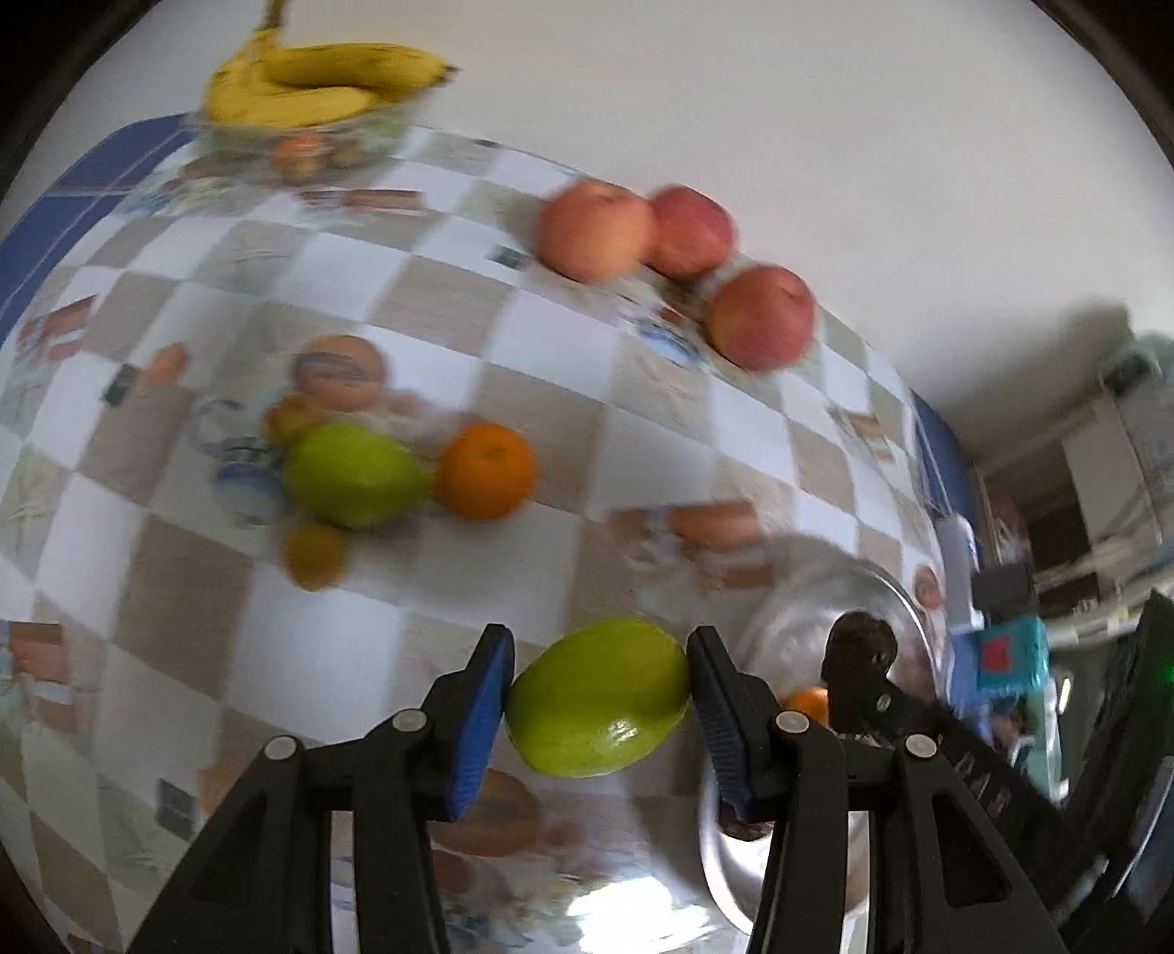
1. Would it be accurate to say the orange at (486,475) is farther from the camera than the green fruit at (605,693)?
yes
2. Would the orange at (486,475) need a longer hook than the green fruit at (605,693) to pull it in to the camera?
yes
